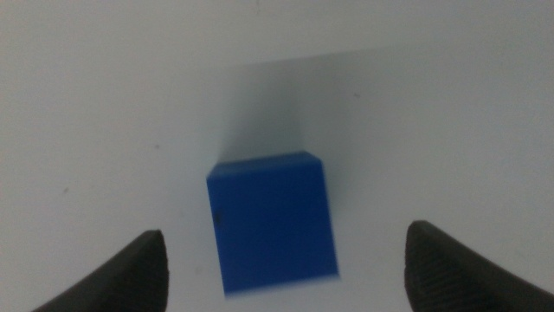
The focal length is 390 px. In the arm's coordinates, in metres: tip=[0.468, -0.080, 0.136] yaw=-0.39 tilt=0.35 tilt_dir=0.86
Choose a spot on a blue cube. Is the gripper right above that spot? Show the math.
Blue cube: at (268, 195)
Spot straight below the gripper: (273, 223)
Error right in the picture ≈ -0.002 m
Error up in the picture ≈ 0.012 m
Picture right, in the arm's axes = (cos(yaw), sin(yaw)) = (cos(-0.39), sin(-0.39)) = (0.925, -0.380)
Picture up, in the arm's axes = (-sin(yaw), cos(yaw)) = (0.380, 0.925)
Move = error right × picture right + error up × picture up = -0.002 × (0.925, -0.380) + 0.012 × (0.380, 0.925) = (0.003, 0.012) m
Target = tip + move = (0.468, -0.080) + (0.003, 0.012) = (0.471, -0.068) m
Distance to move = √(0.003² + 0.012²) = 0.012 m
Lined up (within 0.02 m)? 0.012 < 0.02, so yes
